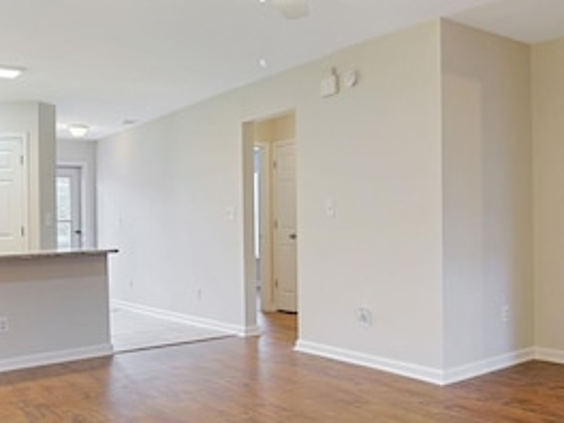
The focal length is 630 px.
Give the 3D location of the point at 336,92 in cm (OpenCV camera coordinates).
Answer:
(45, -92, 491)

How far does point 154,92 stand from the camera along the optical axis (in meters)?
6.60

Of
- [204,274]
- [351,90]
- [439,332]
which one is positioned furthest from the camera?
[204,274]

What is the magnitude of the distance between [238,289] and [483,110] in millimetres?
3112

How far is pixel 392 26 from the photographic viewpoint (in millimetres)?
4259

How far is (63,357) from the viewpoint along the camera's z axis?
17.8ft

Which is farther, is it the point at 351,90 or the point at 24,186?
the point at 24,186

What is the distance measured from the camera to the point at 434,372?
4080 mm

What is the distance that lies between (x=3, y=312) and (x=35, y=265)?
411 millimetres

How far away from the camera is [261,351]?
543 cm

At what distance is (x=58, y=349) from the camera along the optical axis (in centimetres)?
542

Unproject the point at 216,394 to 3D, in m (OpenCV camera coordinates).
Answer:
(-0.39, 1.18, 4.15)

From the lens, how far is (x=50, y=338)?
5.40 m

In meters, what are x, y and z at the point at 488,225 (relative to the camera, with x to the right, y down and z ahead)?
(1.47, 0.10, 4.28)

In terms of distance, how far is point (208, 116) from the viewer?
688 centimetres

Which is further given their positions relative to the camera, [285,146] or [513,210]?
[285,146]

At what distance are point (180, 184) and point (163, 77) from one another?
1.79m

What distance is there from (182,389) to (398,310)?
1.54m

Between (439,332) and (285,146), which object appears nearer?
(439,332)

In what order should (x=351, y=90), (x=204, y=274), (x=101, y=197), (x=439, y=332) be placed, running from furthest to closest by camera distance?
(x=101, y=197) → (x=204, y=274) → (x=351, y=90) → (x=439, y=332)

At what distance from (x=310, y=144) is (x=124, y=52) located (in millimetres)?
1564

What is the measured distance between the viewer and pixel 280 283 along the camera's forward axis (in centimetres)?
783

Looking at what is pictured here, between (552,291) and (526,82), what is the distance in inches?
63.6
